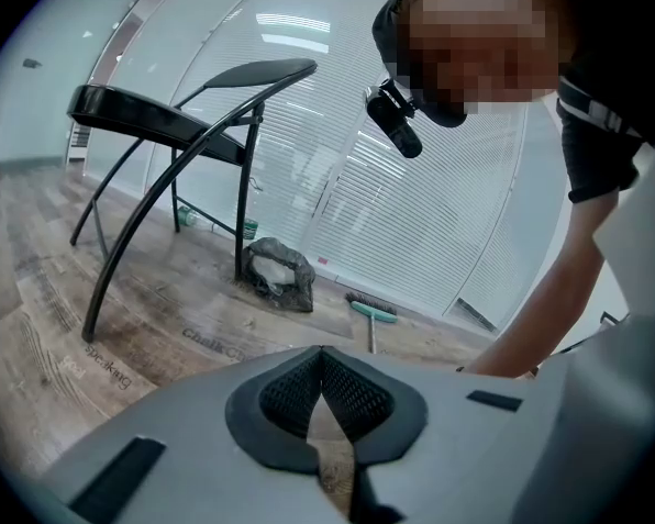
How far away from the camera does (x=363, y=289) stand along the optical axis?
0.944 m

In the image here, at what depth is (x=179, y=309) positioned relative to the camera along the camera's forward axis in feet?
0.993

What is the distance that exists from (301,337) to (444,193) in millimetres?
1000

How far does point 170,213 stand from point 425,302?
1649mm

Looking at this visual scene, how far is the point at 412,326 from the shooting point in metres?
0.792

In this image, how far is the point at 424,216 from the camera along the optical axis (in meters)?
0.832

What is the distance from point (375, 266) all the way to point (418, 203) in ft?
1.370

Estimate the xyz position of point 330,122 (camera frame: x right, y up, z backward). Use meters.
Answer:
(0.019, 0.668, -0.659)

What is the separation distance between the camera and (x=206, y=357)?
0.808 ft

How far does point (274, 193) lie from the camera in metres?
0.774

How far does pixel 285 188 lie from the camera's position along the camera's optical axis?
2.520 ft

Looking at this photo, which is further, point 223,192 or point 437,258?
point 437,258

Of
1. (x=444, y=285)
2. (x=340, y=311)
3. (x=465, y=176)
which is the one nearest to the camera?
(x=340, y=311)

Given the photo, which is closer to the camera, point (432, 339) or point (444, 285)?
point (432, 339)

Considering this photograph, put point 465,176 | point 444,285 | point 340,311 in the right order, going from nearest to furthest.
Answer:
point 340,311
point 465,176
point 444,285

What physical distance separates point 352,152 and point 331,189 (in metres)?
0.213

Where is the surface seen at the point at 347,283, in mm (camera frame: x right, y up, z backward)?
(116, -125, -931)

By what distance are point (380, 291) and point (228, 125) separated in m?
0.990

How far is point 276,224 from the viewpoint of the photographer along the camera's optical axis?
0.830 metres

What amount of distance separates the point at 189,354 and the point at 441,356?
925 millimetres

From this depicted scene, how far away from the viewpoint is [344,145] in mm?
703

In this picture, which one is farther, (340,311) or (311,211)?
(311,211)

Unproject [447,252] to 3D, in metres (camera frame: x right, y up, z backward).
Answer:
(0.743, 0.064, -0.904)
